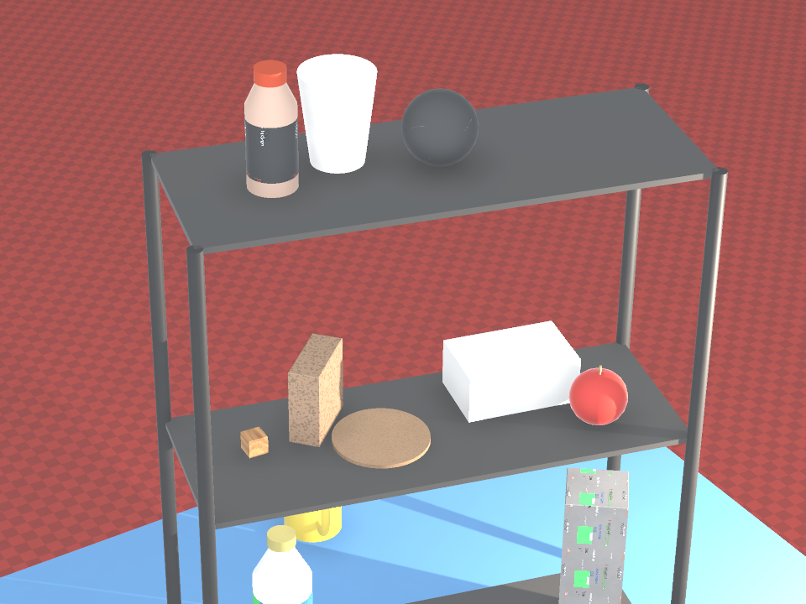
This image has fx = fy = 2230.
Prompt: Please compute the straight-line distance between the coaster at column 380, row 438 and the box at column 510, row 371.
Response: 0.5 feet

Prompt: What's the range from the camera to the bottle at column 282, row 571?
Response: 7.6 feet

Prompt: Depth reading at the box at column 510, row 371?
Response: 7.4 feet

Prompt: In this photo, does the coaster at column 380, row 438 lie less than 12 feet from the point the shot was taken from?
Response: yes

